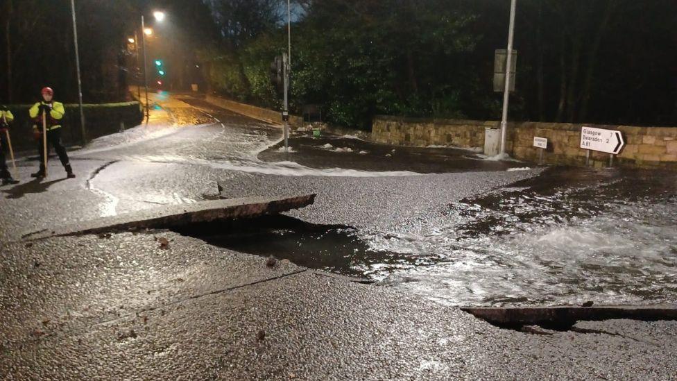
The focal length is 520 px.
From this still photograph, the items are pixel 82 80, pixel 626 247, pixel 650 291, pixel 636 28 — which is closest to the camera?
pixel 650 291

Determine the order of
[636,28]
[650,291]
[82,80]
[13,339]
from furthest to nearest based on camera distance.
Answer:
[82,80]
[636,28]
[650,291]
[13,339]

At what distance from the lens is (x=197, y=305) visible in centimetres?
450

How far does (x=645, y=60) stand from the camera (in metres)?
19.0

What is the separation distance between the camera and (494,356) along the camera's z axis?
12.2 feet

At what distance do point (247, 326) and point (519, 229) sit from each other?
4588 mm

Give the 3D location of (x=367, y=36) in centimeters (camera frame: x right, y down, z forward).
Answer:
(111, -593, 1988)

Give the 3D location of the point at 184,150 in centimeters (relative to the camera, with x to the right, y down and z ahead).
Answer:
(-457, -118, 1537)

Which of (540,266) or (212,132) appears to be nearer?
(540,266)

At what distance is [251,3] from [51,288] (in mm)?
44177

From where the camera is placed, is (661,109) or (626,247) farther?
(661,109)

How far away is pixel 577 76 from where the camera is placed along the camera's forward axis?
19.8 meters

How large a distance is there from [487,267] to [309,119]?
1997cm

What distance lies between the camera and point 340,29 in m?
21.3

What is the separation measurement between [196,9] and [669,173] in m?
50.8

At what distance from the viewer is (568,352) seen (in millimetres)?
3820

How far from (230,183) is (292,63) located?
59.6 feet

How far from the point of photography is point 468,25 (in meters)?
20.3

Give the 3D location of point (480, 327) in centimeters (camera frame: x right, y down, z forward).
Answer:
(115, 111, 419)

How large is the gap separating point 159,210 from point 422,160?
8.78m

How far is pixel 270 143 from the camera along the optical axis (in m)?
18.6

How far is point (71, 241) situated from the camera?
6.02 metres

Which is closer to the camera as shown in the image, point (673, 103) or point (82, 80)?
point (673, 103)
